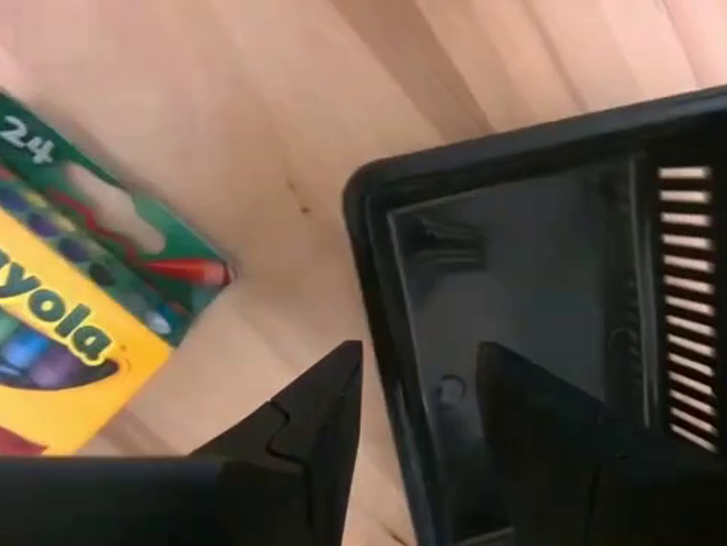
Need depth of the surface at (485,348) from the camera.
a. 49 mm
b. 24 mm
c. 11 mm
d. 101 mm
d
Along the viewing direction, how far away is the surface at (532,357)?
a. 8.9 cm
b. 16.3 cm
b
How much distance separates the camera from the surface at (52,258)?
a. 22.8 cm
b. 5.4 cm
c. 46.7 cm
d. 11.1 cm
d
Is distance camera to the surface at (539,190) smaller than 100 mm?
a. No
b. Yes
a
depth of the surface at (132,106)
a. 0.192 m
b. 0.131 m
b
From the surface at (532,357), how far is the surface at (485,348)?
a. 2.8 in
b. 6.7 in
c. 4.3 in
a
